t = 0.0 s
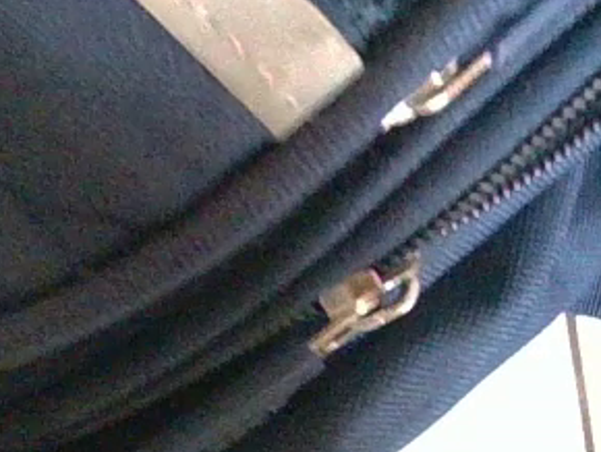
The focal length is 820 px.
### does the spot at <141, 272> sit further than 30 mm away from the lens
Yep.

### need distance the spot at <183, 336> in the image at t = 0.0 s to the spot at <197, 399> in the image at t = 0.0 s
About 11 mm.

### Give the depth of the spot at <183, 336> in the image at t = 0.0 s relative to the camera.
About 87 mm.

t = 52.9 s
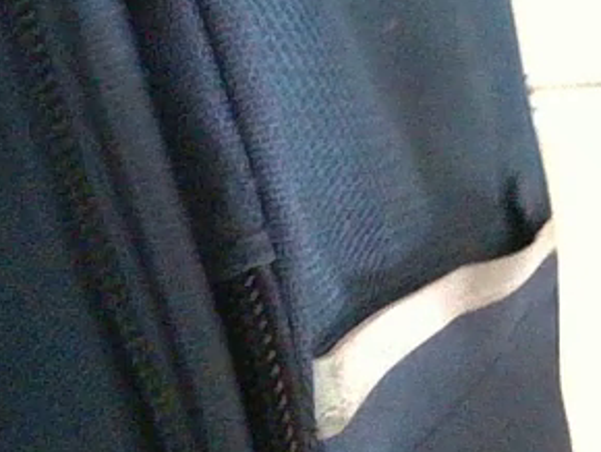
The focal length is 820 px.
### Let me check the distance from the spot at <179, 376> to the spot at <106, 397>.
About 17 mm.

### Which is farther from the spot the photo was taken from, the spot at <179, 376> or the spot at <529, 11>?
The spot at <529, 11>.

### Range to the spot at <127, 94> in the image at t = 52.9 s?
About 74 mm.

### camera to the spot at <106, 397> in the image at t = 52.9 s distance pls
About 90 mm.

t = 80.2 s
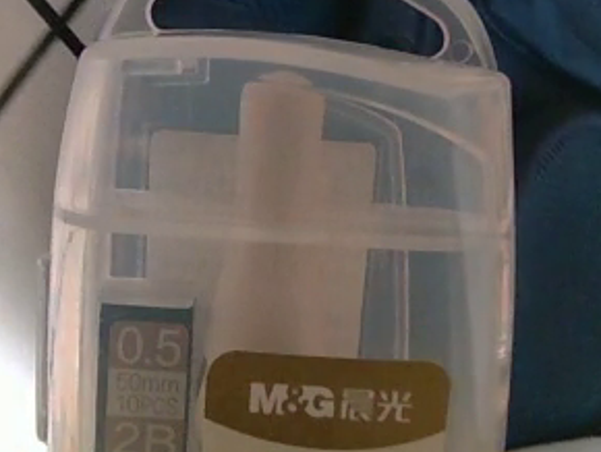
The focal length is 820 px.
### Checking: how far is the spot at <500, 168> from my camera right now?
About 79 mm.

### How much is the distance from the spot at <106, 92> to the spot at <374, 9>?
About 147 mm.

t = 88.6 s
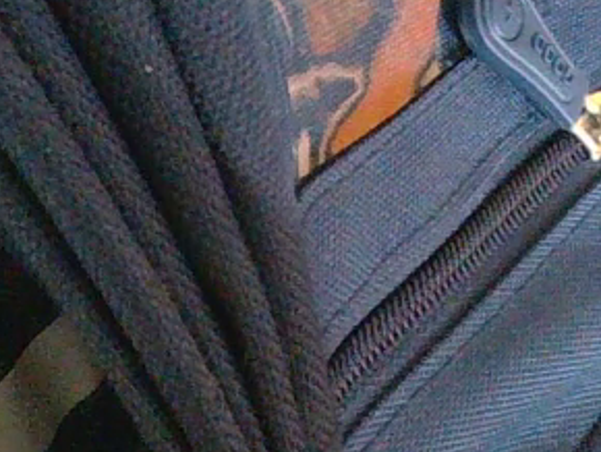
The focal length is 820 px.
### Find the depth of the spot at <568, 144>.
About 170 mm.

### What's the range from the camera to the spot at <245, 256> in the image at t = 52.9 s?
About 78 mm.

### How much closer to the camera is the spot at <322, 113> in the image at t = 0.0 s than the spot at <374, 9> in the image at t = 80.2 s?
132 mm.

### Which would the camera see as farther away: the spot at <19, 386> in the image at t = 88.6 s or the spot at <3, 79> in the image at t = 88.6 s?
The spot at <19, 386> in the image at t = 88.6 s.

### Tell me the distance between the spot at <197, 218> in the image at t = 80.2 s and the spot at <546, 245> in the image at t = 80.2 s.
About 169 mm.

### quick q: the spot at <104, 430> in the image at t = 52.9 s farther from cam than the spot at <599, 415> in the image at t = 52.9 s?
Nope.

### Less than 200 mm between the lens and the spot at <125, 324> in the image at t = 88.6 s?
Yep.

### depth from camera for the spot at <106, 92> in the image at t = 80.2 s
About 75 mm.

